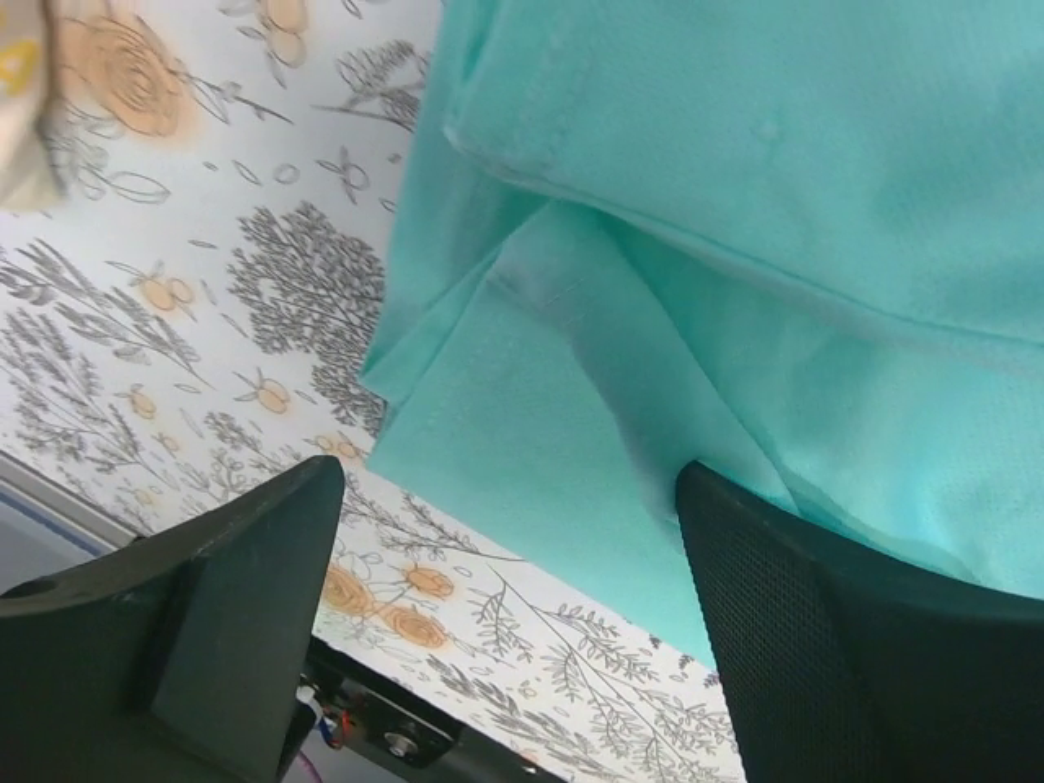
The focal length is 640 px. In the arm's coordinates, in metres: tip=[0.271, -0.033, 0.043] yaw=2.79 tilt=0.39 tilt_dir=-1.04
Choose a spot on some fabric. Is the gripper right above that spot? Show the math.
Fabric: pixel (729, 237)
Spot straight below the gripper: (523, 434)
Offset right in the image ≈ 0.039 m
Offset up in the image ≈ 0.060 m
Image right, in the arm's axes = (cos(yaw), sin(yaw)) = (cos(2.79), sin(2.79)) = (-0.939, 0.344)
Image up, in the arm's axes = (-sin(yaw), cos(yaw)) = (-0.344, -0.939)
Move = offset right × image right + offset up × image up = 0.039 × (-0.939, 0.344) + 0.060 × (-0.344, -0.939) = (-0.057, -0.043) m
New position = tip + move = (0.271, -0.033) + (-0.057, -0.043) = (0.214, -0.076) m
Length of the move = √((-0.057)² + (-0.043)²) = 0.071 m
Lined up (within 0.02 m)? 0.071 ≥ 0.02, so no
